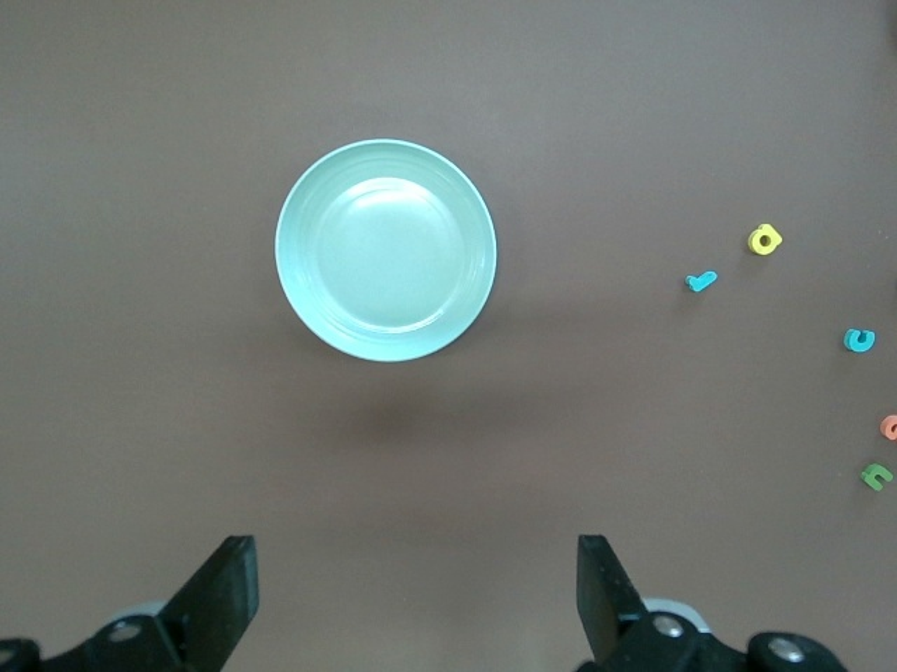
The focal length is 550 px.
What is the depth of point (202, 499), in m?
0.563
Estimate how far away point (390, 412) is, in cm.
54.4
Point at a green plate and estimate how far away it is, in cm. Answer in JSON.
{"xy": [384, 244], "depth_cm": 50.1}
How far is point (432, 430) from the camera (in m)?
0.549
